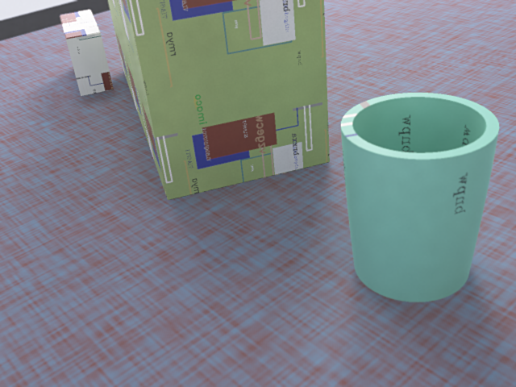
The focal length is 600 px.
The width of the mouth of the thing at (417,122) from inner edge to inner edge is 5.0 centimeters.
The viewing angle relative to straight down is 59 deg.
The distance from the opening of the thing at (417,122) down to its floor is 6.1 centimeters.
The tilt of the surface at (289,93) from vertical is 0 deg.
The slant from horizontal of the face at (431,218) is 86 deg.
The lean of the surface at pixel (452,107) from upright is 2 deg.
